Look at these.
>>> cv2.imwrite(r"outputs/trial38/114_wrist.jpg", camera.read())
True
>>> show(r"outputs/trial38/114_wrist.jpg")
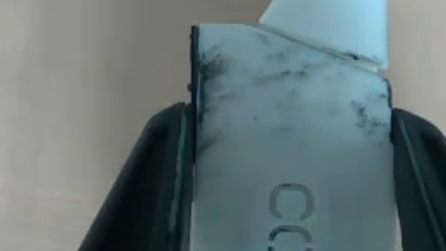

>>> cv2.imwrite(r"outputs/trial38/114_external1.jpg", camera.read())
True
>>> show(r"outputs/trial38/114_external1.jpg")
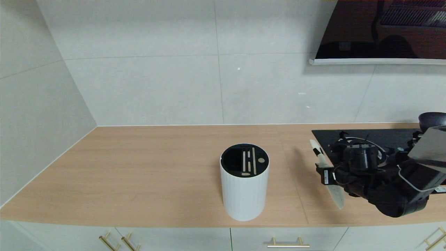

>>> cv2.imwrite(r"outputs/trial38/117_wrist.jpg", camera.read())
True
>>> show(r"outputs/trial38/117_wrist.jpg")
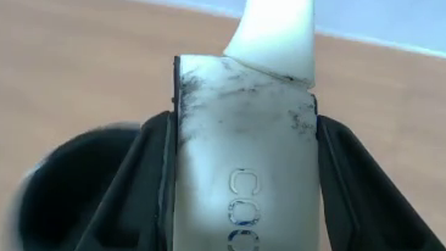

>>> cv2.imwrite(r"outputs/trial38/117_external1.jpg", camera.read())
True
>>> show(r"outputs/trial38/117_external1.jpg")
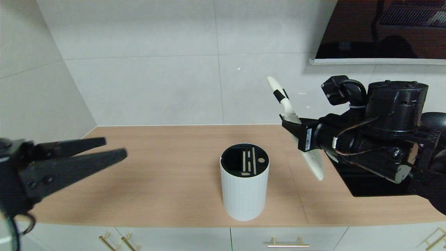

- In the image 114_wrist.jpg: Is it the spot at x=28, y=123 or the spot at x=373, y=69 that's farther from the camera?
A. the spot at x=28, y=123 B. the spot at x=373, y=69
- A
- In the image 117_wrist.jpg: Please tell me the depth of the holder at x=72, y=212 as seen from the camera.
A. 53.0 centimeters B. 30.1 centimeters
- B
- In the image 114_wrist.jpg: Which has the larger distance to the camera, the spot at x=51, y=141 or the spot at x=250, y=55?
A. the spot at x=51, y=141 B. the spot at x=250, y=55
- A
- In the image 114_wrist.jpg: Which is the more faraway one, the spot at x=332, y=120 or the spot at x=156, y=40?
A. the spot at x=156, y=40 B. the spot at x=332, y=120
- A
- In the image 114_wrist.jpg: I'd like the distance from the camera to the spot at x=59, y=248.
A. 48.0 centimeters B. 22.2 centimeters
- B
